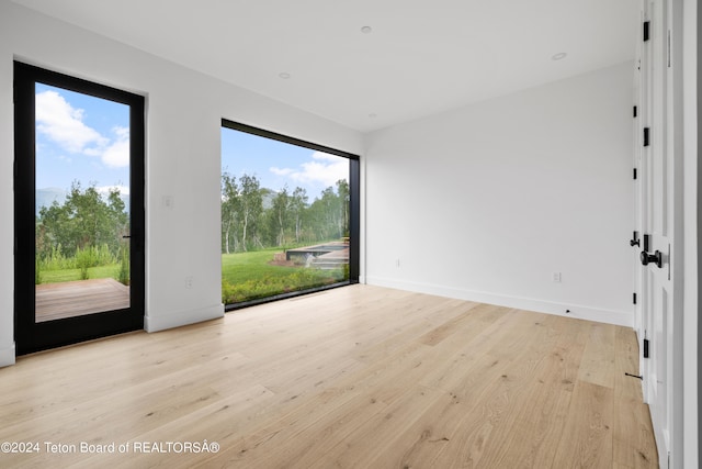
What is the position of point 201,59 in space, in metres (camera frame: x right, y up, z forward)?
(-1.46, 1.70, 3.12)

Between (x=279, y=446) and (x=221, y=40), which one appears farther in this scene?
(x=221, y=40)

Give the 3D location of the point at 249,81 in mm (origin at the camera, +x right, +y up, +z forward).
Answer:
(-1135, 1706, 3578)

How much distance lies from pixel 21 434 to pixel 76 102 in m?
2.54

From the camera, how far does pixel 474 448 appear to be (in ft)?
4.87

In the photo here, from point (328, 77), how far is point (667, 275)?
131 inches

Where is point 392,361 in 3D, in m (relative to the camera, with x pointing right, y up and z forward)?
(0.31, -0.95, 2.38)

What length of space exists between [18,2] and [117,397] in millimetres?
2880

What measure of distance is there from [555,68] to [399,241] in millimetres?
2841

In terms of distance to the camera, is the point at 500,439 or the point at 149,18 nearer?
the point at 500,439

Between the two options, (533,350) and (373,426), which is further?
(533,350)

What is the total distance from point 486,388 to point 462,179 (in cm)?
293

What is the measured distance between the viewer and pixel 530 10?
240 centimetres

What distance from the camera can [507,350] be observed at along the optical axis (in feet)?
8.54

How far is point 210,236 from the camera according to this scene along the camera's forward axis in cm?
346

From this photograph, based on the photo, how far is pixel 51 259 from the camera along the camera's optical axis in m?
2.62

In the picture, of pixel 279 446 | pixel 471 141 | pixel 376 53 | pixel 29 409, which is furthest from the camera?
pixel 471 141

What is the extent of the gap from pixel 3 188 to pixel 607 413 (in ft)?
13.6

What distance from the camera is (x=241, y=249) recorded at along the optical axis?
4.03 m

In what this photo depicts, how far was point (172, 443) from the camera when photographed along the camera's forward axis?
59.3 inches

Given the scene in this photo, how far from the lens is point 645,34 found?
169 centimetres

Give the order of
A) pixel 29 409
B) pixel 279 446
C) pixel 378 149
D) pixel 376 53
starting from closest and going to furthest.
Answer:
pixel 279 446 → pixel 29 409 → pixel 376 53 → pixel 378 149

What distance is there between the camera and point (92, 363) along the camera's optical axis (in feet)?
7.73
